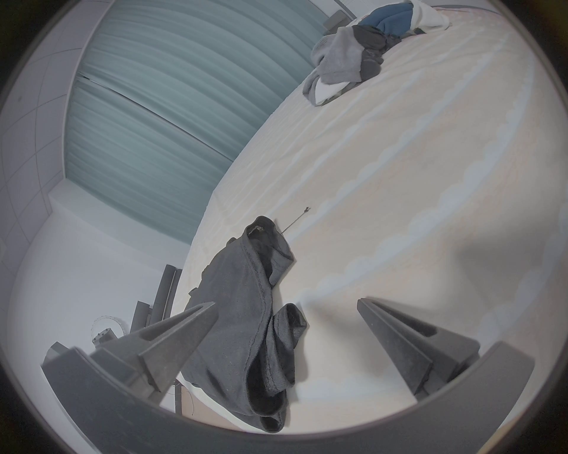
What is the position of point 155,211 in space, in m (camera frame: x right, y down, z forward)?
(-1.778, -0.220, 1.730)

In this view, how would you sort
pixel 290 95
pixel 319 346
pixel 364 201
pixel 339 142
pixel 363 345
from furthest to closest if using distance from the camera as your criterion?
pixel 290 95 > pixel 339 142 > pixel 364 201 > pixel 319 346 > pixel 363 345

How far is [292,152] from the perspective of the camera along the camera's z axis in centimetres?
29.7

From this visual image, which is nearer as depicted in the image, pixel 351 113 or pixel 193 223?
pixel 351 113

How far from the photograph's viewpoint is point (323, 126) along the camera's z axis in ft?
0.80

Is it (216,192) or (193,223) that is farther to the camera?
(193,223)

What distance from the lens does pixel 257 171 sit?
0.42m

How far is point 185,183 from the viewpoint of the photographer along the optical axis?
156.9 cm

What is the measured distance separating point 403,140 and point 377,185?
0.188 ft

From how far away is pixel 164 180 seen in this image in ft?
4.85

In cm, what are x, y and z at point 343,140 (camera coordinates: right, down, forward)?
(8.1, -11.6, 18.1)

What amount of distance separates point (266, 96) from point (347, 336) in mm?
1612

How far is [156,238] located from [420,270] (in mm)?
2740

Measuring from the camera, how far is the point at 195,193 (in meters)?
1.68

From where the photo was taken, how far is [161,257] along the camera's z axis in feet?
6.07

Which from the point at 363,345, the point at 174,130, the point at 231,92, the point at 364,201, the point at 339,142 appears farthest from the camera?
the point at 174,130

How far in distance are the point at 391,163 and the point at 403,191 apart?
0.04 m

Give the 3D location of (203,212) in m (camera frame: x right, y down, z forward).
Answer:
(-1.068, -0.195, 1.886)

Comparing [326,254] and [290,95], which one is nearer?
[326,254]

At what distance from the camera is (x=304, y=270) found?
14.4cm

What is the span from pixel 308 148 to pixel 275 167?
97 millimetres

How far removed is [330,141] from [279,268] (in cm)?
19.1

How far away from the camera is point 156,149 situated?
122.2cm
